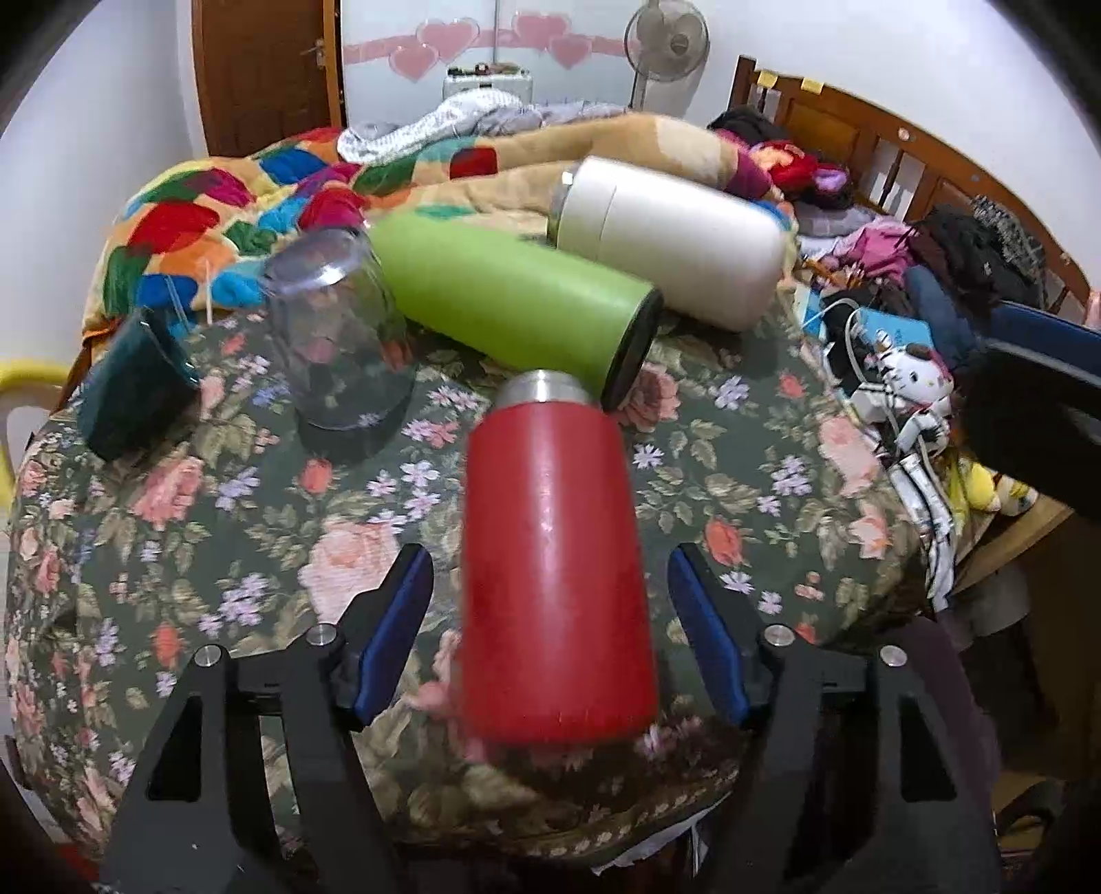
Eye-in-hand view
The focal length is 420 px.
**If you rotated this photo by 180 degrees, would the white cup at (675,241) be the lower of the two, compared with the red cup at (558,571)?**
Yes.

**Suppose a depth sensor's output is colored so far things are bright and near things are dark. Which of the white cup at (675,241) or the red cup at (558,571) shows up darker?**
The red cup.

